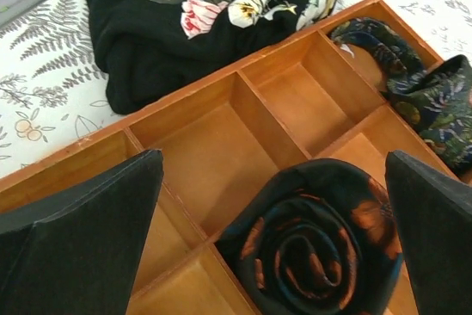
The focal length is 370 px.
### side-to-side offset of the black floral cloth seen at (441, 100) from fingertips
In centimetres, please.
11 centimeters right, roughly.

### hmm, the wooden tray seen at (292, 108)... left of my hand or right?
right

